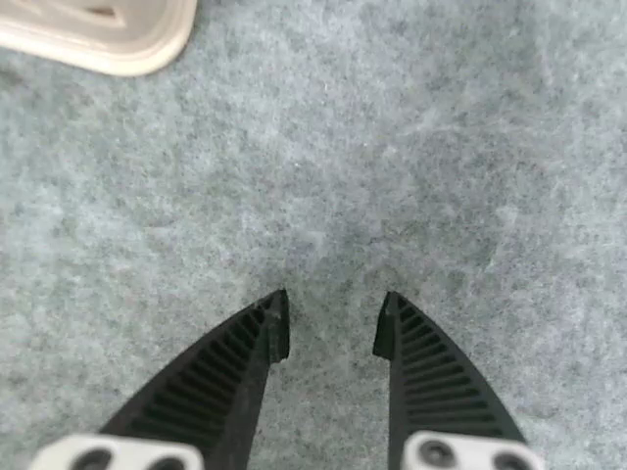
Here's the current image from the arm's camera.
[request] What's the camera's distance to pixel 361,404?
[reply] ~0.136 meters
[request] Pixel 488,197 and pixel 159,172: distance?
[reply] ~0.098 meters
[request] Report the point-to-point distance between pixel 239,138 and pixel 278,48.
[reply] ~0.028 meters
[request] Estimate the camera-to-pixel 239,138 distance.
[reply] ~0.126 meters
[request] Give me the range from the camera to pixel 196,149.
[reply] ~0.124 meters
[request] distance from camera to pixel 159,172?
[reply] ~0.122 meters
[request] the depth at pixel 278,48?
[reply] ~0.127 meters
